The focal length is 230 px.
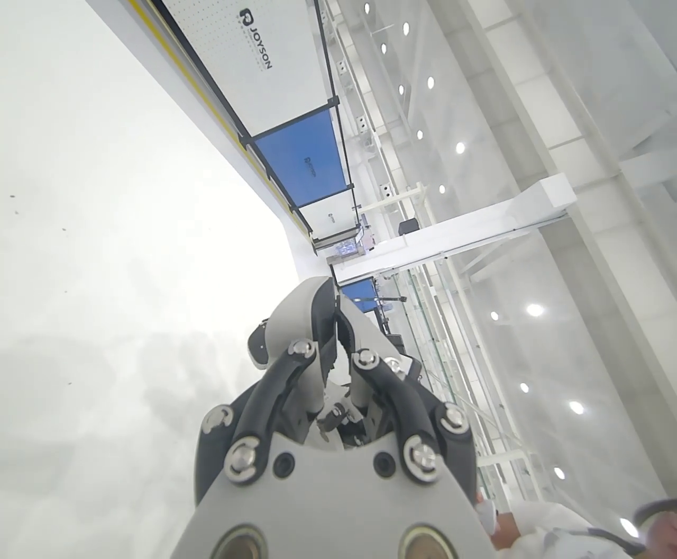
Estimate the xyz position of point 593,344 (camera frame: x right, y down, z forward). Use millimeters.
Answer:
(3207, 698, 2893)

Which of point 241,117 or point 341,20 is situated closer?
point 241,117

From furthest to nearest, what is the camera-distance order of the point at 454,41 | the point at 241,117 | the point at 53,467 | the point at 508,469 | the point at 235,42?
the point at 508,469
the point at 454,41
the point at 241,117
the point at 235,42
the point at 53,467

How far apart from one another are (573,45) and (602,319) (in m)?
3.09

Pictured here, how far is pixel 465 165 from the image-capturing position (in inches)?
153.81

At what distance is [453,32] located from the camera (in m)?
3.54

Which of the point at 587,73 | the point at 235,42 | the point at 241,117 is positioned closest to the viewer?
the point at 235,42

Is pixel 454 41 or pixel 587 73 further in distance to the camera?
pixel 454 41

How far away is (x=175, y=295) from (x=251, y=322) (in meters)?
0.15

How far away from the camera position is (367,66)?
4828mm

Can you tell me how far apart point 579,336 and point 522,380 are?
1263 millimetres

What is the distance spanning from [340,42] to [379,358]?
20.760 feet

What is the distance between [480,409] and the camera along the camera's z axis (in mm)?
4536

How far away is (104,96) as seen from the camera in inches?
9.55

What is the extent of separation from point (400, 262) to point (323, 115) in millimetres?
2322

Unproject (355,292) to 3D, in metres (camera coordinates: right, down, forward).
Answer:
(0.374, 0.097, 3.857)

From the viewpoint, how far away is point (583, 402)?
3047mm

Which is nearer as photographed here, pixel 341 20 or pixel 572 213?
pixel 572 213

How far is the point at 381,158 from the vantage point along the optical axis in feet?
15.15

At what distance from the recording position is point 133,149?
259 mm

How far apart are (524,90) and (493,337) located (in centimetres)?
364.6

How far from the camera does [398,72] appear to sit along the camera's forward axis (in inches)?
182.39

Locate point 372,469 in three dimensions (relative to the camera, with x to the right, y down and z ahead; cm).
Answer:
(1.0, 4.5, 5.8)
